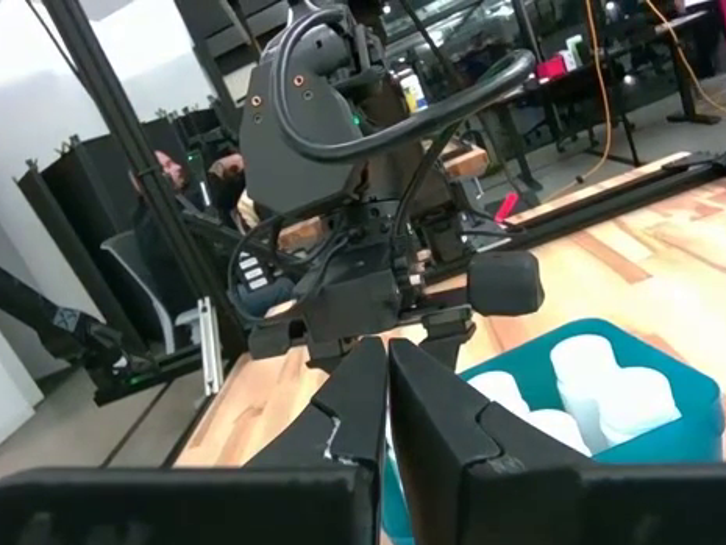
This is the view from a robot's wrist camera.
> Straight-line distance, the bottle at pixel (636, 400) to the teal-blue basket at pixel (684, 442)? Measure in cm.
~2.9 cm
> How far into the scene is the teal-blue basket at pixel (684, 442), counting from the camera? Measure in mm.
~250 mm
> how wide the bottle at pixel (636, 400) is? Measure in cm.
~3.6 cm
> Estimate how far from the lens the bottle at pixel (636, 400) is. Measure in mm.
~259 mm
